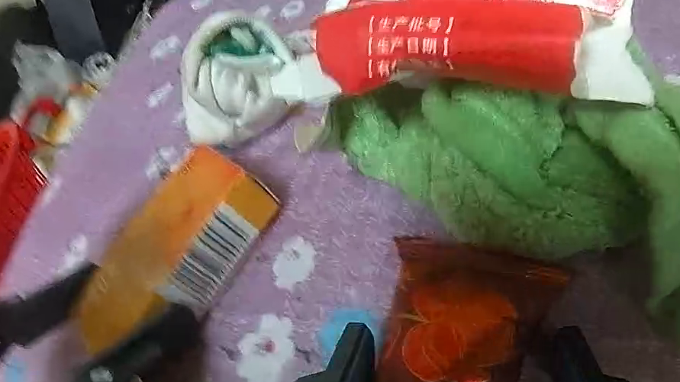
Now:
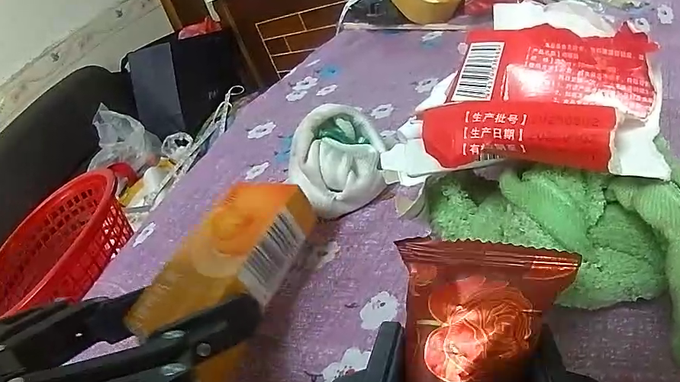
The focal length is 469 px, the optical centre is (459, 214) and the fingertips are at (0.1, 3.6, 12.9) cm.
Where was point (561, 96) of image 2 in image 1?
out of view
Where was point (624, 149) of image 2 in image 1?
[591, 63]
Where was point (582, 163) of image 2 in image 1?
[534, 83]
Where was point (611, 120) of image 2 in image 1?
[576, 25]
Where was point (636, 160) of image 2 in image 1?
[607, 78]
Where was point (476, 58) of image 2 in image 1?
out of view
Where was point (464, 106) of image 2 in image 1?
[369, 9]
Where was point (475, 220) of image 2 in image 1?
[396, 148]
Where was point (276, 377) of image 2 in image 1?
[197, 353]
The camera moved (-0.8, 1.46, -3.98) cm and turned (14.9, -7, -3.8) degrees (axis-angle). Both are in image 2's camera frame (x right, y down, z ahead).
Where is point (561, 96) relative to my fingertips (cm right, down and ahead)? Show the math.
Same point in image 1: out of view, so can't triangulate
Estimated depth ≈ 17.2 cm
Right of the camera ≈ 3.9 cm
Down from the camera ≈ -4.5 cm
From the fingertips = (right, down, depth) - fingertips = (3.9, -4.5, 17.2) - (0.1, 3.6, 12.9) = (3.8, -8.1, 4.3) cm
Between the fingers? no
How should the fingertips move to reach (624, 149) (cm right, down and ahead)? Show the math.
Same point in image 1: (591, 63)
Lens distortion: too large to triangulate
Estimated depth ≈ 14.5 cm
Right of the camera ≈ 5.4 cm
Down from the camera ≈ -2.1 cm
From the fingertips = (right, down, depth) - fingertips = (5.4, -2.1, 14.5) - (0.1, 3.6, 12.9) = (5.3, -5.7, 1.6) cm
Between the fingers? no
